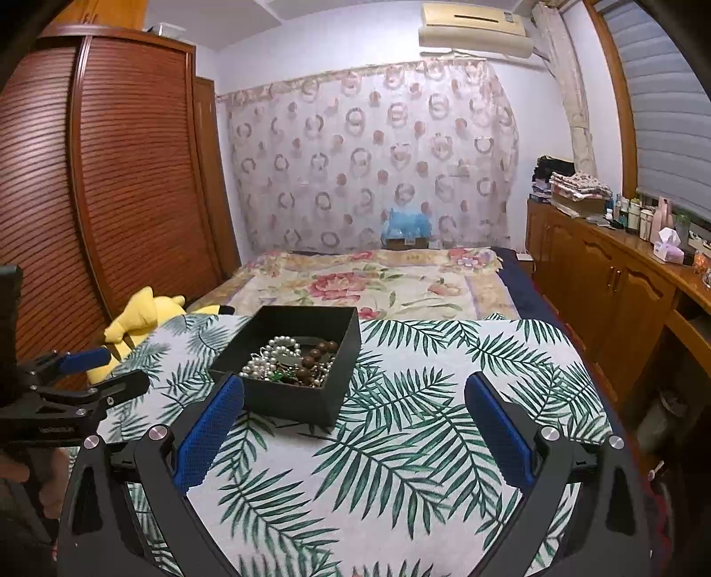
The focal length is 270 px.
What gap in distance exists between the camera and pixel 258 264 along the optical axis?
4.711 feet

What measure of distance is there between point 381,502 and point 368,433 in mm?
70

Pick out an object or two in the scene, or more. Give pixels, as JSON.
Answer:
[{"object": "wooden wardrobe", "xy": [111, 178]}]

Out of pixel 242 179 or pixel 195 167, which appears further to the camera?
pixel 242 179

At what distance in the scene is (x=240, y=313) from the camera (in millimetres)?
1001

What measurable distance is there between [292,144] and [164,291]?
1517mm

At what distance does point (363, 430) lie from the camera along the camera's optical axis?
9.07 inches

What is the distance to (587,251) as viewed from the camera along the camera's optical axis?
40.95 inches

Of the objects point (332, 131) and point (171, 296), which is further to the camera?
point (332, 131)

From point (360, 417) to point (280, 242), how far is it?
2223 mm

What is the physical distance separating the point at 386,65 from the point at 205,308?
2033 millimetres

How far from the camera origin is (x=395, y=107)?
1638mm

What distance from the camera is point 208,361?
1.114 ft

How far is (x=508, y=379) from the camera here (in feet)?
0.821

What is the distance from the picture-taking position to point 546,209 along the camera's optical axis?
4.794 ft

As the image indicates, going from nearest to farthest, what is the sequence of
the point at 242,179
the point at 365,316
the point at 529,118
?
the point at 365,316, the point at 529,118, the point at 242,179

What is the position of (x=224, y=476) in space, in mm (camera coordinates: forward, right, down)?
(189, -117, 159)

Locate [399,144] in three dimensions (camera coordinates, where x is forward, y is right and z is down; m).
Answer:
(1.773, 0.337, -1.150)
